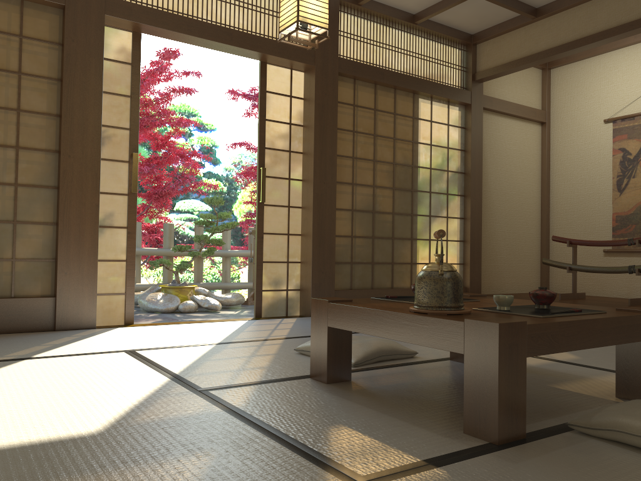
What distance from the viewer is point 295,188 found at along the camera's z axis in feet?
16.5

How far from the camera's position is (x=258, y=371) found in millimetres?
2554

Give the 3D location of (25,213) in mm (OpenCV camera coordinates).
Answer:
(-1984, -179, 3732)

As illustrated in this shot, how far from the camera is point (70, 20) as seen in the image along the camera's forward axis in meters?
3.82

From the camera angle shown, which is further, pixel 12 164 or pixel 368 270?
pixel 368 270

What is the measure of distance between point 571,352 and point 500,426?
186 cm

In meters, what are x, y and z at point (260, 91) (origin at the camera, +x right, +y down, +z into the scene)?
(-0.53, -1.30, 4.84)

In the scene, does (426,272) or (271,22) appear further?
(271,22)

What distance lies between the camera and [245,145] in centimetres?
890

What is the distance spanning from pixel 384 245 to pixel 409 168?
0.86 metres

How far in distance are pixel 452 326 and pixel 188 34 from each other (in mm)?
3463

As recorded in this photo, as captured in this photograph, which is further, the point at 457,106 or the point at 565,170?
the point at 565,170

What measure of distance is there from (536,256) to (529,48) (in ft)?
8.25

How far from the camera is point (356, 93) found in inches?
209

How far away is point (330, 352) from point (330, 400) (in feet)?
0.97

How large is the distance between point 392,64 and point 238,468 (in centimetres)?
486

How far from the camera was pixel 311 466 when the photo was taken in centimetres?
141

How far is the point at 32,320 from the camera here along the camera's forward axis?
3704 mm

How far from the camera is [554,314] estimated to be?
191 centimetres

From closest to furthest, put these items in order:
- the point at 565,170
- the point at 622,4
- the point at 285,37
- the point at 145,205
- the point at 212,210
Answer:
1. the point at 285,37
2. the point at 622,4
3. the point at 565,170
4. the point at 145,205
5. the point at 212,210

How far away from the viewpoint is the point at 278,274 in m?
4.93

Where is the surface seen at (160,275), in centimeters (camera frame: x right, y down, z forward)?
(-305, 67, 1059)

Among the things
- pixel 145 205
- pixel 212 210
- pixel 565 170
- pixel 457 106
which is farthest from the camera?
pixel 212 210
